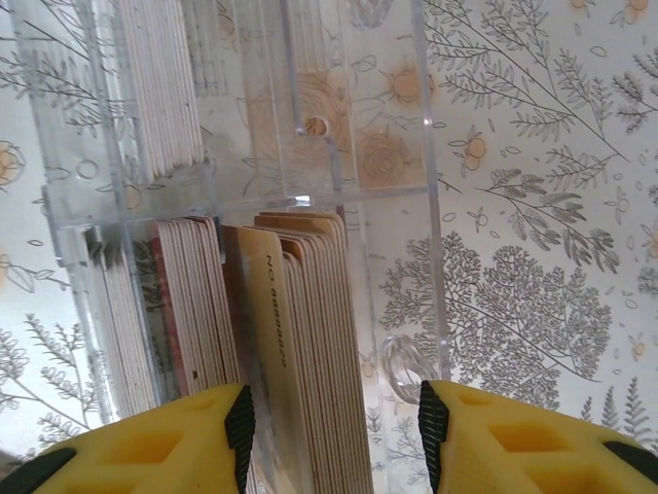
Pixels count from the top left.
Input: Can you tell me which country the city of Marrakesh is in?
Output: Marrakesh is in Morocco.
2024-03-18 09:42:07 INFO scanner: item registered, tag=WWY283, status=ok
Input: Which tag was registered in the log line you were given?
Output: WWY283
Input: What's the depth of pixel (333, 295) in this frame?
Output: It's roughly 9.3cm from the lens.
Input: What distance separates the gold card at (262, 340) from the camera?
Output: The camera is 10.1cm from the gold card at (262, 340).
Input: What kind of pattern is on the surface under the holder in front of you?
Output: A floral and leafy pattern
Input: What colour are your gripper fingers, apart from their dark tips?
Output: They are yellow.
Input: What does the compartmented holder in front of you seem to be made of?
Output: Clear plastic
